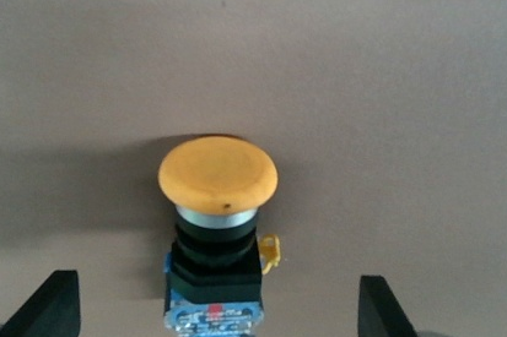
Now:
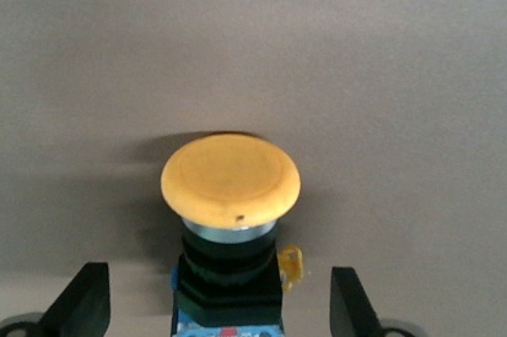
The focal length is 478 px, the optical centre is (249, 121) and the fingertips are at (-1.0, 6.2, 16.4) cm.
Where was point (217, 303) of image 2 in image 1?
[205, 282]
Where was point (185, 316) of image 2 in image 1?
[177, 294]
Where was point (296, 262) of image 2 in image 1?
[274, 248]
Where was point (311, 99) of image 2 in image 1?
[289, 106]
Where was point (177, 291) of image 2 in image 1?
[170, 272]
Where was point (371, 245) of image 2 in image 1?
[339, 233]
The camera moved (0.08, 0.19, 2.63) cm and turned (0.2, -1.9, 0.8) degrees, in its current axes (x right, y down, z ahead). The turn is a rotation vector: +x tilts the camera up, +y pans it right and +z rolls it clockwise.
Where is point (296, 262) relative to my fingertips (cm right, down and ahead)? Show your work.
In image 1: (274, 248)
Lens distortion: small, but there's too little parallax to triangulate reliably
Estimated depth ≈ 15.8 cm
Right of the camera = (x - centre x) · depth / focal length = (296 - 249) · 15.8 / 478 = 1.6 cm
Down from the camera = (y - centre y) · depth / focal length = (262 - 121) · 15.8 / 478 = 4.7 cm
From the fingertips = (right, down, depth) - fingertips = (1.6, 4.7, 15.8) - (-1.0, 6.2, 16.4) = (2.6, -1.5, -0.6) cm
Between the fingers? maybe
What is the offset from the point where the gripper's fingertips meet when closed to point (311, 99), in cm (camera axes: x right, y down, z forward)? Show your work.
In image 1: (289, 106)
Lens distortion: small
With the camera's turn undone = (289, 106) rotated by (-0.2, 1.9, -0.8) degrees = (305, 107)
Parallax in y = 107 - 99 = 8 px, too small to triangulate
Estimated depth ≈ 14.7 cm
Right of the camera = (x - centre x) · depth / focal length = (311 - 249) · 14.7 / 478 = 1.9 cm
Down from the camera = (y - centre y) · depth / focal length = (99 - 121) · 14.7 / 478 = -0.7 cm
From the fingertips = (right, down, depth) - fingertips = (1.9, -0.7, 14.7) - (-1.0, 6.2, 16.4) = (2.9, -6.9, -1.7) cm
Between the fingers? no
